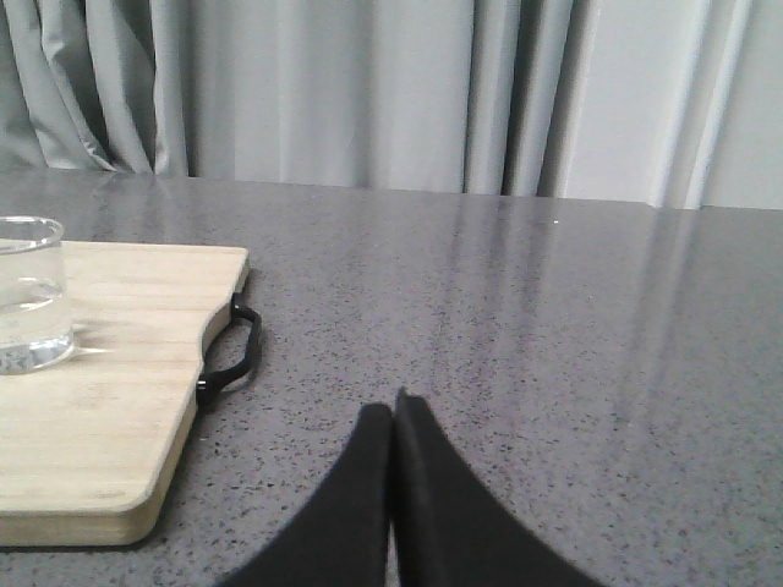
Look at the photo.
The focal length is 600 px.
The left/right gap between the gripper fingers and the board at 99,417 measures 12 cm left.
The forward offset of the board at 99,417 from the gripper's fingertips along the approach axis is 11 cm.
The black handle at 234,355 appears at a camera distance of 34 cm.
